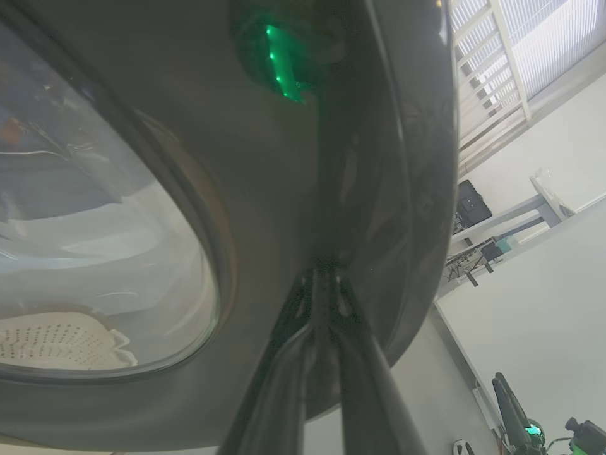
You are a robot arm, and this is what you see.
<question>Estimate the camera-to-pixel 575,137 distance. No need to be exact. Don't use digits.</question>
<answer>two hundred five centimetres</answer>
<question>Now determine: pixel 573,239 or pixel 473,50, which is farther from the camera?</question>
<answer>pixel 473,50</answer>
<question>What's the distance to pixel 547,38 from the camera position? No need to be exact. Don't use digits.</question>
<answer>one hundred ninety centimetres</answer>
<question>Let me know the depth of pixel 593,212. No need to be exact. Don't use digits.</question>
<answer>one hundred eight centimetres</answer>
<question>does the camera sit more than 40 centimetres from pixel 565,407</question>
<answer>yes</answer>
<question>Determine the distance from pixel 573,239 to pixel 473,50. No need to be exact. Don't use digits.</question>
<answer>one hundred thirty-six centimetres</answer>
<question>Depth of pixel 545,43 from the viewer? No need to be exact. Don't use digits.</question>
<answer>one hundred ninety-one centimetres</answer>
